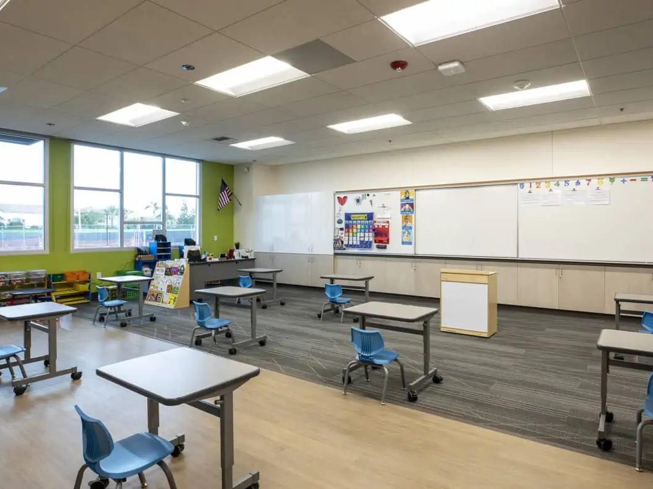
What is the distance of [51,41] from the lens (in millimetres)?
4168

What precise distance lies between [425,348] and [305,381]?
1286 mm

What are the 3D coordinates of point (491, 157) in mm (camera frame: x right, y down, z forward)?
(3384, -1792, 8367)

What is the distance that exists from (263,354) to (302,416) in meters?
1.92

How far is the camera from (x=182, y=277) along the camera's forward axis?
28.1ft

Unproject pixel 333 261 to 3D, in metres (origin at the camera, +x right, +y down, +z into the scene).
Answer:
(0.20, 0.43, 10.51)

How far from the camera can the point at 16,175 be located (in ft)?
27.0

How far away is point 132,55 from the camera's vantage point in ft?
14.6

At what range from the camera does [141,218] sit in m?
10.1

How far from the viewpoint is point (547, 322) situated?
22.6ft

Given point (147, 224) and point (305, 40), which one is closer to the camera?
point (305, 40)

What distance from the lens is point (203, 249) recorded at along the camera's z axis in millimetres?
11573

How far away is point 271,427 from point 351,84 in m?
4.05

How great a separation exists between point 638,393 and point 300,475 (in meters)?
3.35

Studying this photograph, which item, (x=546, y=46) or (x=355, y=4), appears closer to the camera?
(x=355, y=4)

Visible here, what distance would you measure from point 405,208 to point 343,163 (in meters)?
2.23

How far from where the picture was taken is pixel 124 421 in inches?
136

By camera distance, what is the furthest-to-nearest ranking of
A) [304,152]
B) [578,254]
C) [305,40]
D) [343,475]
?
[304,152]
[578,254]
[305,40]
[343,475]

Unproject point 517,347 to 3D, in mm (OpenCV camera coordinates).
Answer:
(2557, 1375, 5444)

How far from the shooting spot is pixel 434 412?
3.50 m

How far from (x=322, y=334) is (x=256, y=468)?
3.58 meters

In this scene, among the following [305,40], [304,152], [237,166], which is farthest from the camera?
[237,166]

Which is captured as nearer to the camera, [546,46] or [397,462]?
[397,462]
